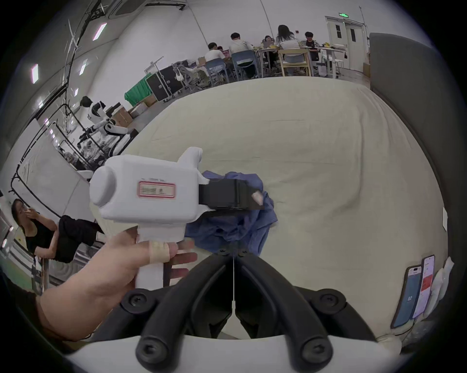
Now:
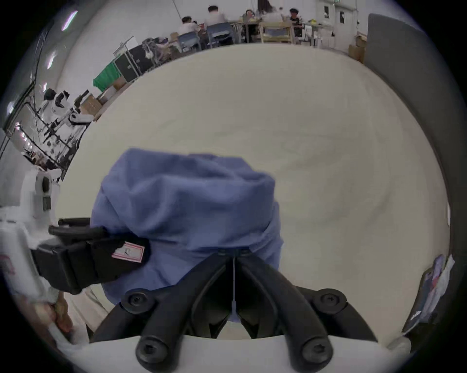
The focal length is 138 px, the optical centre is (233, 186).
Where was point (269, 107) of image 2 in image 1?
[276, 143]
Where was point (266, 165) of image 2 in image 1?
[269, 180]
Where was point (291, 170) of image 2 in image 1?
[283, 183]
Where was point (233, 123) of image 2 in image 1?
[252, 153]
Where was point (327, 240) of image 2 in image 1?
[302, 223]
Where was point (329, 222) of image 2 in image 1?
[304, 213]
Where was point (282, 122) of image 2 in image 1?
[283, 153]
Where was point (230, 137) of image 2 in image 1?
[250, 163]
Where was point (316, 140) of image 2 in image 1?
[303, 164]
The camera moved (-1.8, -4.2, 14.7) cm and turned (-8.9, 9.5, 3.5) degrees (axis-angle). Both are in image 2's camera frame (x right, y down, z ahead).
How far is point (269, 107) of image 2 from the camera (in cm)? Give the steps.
Match in image 1: (276, 143)
Lens distortion: too large to triangulate
Depth by eye ≈ 25.3 cm
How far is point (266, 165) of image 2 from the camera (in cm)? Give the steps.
Match in image 1: (269, 180)
Lens distortion: small
Corrected for the turn = (269, 180) rotated by (8.9, -9.5, -3.5) degrees = (245, 157)
Parallax in x = 245 - 266 = -21 px
Pixels from centre = 245 - 233 = 12 px
Depth = (focal length · move right - pixels from centre · move ahead) / parallax = (138 · (-1.8) - 12 · 14.7) / (-21) = (-248.4 - 176.4) / (-21) = -424.8 / (-21) = 20.2 cm
